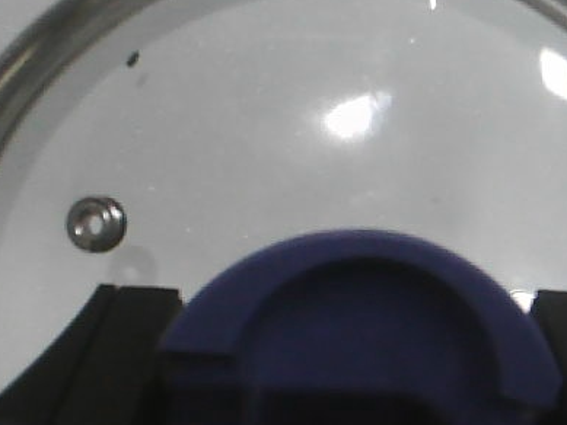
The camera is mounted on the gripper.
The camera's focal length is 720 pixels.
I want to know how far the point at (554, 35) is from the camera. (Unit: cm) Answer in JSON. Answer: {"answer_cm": 14.2}
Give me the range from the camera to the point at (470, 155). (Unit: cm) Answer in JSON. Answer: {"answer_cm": 14.8}
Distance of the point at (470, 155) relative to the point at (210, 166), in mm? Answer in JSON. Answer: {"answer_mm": 54}
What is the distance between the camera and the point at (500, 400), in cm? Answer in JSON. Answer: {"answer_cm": 9.2}
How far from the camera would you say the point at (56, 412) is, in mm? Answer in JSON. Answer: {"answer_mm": 87}
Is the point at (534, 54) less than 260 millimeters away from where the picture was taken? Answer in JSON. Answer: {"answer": true}
